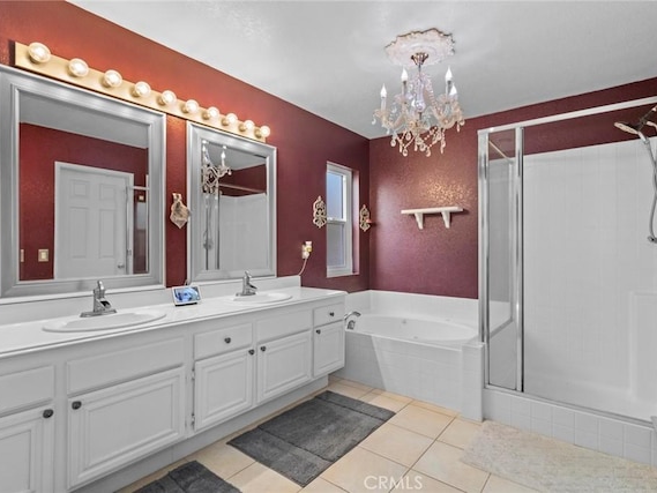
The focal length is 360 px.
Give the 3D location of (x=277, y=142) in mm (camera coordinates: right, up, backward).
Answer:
(-443, 910, -3161)

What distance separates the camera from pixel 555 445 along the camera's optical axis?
2.18 metres

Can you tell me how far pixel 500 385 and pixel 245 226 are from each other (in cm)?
223

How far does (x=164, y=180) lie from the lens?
2.34m

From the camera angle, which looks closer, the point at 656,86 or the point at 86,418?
the point at 86,418

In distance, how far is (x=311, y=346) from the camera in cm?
270

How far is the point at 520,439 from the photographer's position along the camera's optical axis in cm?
225

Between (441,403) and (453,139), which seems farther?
(453,139)

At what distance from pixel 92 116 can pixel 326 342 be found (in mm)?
2130

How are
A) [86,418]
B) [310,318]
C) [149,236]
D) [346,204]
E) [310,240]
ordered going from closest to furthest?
[86,418]
[149,236]
[310,318]
[310,240]
[346,204]

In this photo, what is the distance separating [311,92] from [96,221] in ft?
6.29

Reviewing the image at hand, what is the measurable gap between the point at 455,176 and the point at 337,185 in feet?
4.18

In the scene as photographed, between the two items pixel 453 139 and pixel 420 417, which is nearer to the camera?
pixel 420 417

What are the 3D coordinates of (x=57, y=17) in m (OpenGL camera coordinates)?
(-1.43, 1.20, -1.92)

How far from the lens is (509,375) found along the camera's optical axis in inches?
104

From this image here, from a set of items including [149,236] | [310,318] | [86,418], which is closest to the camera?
[86,418]

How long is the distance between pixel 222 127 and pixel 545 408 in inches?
116

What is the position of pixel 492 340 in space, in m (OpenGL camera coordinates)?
(1.23, -0.70, -2.67)

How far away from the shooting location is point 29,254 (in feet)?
5.95

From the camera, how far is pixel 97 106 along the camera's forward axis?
205 cm

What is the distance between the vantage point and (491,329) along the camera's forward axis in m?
2.69

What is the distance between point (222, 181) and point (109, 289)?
1059 millimetres

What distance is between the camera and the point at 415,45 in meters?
2.27
